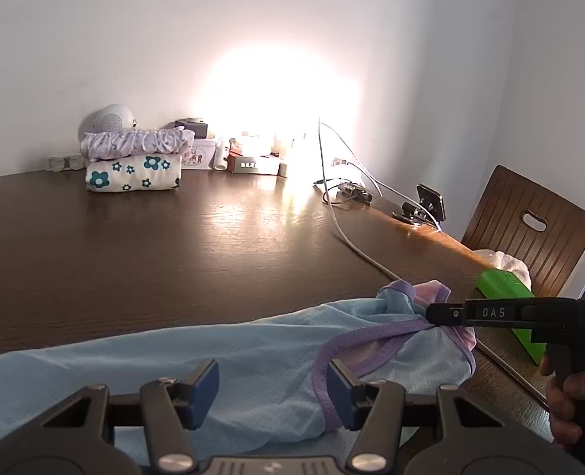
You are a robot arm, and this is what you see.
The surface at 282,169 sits 68.7 centimeters from the camera.
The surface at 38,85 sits 46.1 centimeters from the camera.
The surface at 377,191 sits 74.9 centimeters from the camera.
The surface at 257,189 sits 56.6 centimeters from the camera.
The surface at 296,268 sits 32.4 centimeters from the camera.
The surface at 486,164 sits 113.2 centimeters from the camera.
